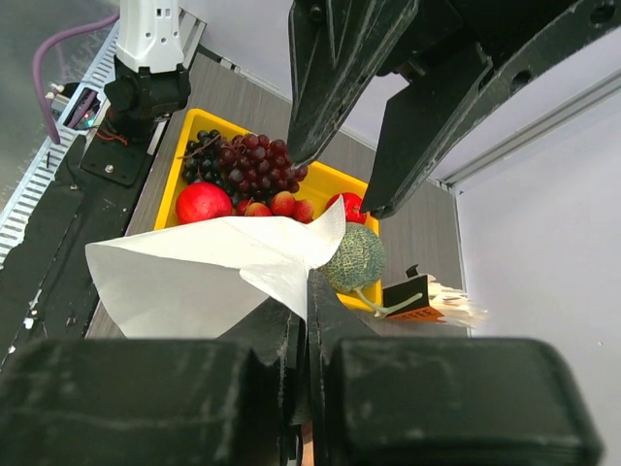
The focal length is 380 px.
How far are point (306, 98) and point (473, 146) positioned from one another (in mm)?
912

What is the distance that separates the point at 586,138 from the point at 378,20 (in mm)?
855

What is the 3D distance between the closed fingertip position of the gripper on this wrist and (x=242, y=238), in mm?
31

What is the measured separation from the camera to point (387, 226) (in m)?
0.811

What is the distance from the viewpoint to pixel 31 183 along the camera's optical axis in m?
0.469

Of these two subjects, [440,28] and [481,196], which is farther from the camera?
[481,196]

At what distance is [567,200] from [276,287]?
85.1 centimetres

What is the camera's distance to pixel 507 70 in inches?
5.98

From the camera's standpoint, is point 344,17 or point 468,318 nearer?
point 344,17

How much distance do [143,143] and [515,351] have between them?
61.2cm

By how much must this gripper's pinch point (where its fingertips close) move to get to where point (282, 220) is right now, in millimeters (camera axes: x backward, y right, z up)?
(-12, -10, 23)

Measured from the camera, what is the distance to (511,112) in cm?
85.4

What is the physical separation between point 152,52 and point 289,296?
433 mm

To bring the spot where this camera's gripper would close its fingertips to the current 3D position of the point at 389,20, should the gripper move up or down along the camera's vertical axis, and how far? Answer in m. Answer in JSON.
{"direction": "up", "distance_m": 0.091}

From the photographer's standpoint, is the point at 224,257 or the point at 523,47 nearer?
the point at 224,257

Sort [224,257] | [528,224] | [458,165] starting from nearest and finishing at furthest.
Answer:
1. [224,257]
2. [528,224]
3. [458,165]

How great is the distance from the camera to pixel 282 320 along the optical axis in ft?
0.301

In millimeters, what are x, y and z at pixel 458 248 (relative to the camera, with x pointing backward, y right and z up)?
(-927, 358, -38)

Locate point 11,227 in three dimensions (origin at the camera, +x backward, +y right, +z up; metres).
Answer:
(-0.439, -0.351, 0.006)

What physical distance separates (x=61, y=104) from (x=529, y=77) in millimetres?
590

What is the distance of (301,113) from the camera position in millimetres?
152

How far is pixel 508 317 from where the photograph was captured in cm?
78.6

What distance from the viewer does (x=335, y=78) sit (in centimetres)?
13.9

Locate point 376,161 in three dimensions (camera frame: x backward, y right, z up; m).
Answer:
(-0.185, 0.032, 0.034)

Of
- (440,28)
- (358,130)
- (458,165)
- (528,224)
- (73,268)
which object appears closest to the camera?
(440,28)

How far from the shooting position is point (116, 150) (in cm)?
53.8

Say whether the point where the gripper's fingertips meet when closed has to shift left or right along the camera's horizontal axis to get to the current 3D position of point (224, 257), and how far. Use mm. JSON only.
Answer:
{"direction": "left", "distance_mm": 25}
